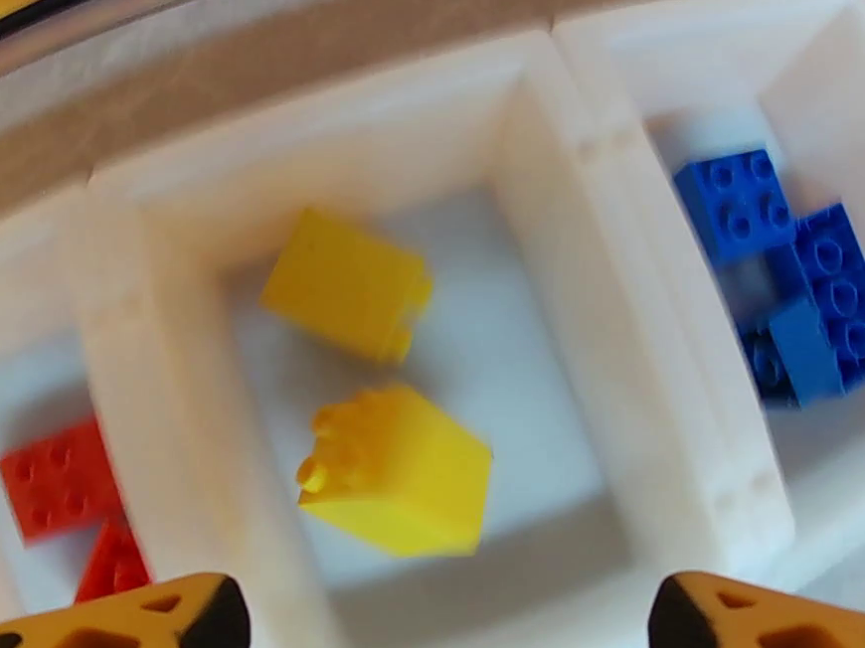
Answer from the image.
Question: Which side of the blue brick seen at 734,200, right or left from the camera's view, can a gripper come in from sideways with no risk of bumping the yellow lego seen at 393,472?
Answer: right

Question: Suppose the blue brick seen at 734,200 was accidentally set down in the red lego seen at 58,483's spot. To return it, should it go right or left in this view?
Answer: right

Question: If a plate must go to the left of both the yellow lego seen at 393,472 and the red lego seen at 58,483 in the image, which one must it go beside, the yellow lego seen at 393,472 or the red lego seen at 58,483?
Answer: the red lego

